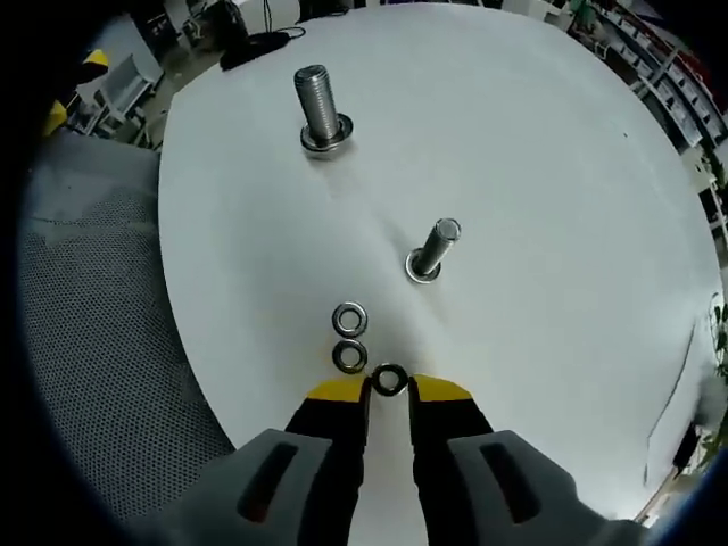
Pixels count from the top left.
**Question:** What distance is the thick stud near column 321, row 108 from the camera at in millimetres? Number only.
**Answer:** 111

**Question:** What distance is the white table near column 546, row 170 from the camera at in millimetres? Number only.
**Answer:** 148

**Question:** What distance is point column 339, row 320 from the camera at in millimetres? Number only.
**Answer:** 128

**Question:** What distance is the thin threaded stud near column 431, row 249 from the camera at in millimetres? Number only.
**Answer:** 93

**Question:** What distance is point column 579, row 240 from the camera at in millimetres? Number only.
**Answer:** 135

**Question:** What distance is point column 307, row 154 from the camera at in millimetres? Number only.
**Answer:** 153

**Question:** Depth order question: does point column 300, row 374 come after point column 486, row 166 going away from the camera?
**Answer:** No

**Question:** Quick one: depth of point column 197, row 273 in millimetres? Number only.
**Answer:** 137

